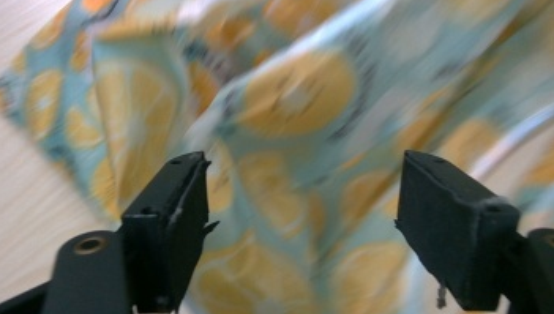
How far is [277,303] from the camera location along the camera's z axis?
0.610 ft

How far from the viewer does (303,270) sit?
19.1 cm

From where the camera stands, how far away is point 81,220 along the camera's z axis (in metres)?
0.24

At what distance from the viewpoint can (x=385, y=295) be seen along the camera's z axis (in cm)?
17.6

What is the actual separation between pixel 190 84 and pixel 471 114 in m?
0.18

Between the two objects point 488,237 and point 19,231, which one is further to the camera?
point 19,231

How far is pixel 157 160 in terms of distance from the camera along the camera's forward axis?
22.0 cm

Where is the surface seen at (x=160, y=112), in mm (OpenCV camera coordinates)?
(-75, -28, 219)

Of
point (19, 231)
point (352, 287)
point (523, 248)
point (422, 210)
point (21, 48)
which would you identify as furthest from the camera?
point (21, 48)

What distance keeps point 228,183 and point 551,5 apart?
0.751 ft

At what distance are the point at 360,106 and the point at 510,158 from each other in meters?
0.09

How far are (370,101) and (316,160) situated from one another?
0.05 m

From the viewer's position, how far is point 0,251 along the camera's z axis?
24.1cm

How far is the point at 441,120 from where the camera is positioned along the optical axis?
20.9 centimetres

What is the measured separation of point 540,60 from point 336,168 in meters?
0.15

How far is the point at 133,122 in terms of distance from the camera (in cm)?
21.7

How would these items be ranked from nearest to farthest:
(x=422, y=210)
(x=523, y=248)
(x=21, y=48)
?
(x=523, y=248), (x=422, y=210), (x=21, y=48)

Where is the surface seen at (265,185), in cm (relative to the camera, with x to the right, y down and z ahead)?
(-0.7, 1.7, 20.5)

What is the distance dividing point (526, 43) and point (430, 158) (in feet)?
0.59

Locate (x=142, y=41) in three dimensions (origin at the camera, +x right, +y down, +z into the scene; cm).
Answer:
(-8.6, -7.4, 21.7)

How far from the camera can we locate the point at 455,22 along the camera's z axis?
19.5 cm

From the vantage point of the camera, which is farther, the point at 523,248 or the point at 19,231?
the point at 19,231

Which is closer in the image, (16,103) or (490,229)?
(490,229)
